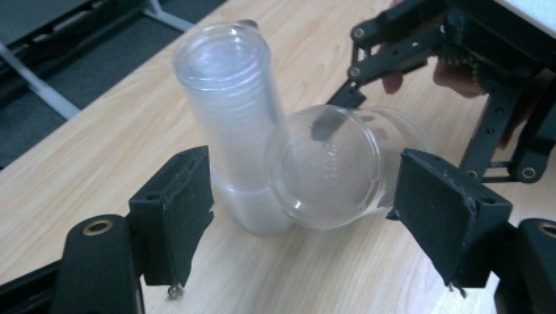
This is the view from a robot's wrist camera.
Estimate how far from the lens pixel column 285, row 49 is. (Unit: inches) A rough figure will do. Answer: About 17 inches.
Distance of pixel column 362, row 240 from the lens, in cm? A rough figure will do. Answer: About 26 centimeters.
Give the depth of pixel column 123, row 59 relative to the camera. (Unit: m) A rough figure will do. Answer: About 1.48 meters.
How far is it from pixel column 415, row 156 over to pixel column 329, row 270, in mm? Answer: About 186 millimeters.
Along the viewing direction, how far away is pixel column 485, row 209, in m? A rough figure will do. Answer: About 0.07 meters.
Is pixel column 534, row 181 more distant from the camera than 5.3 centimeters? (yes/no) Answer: Yes.
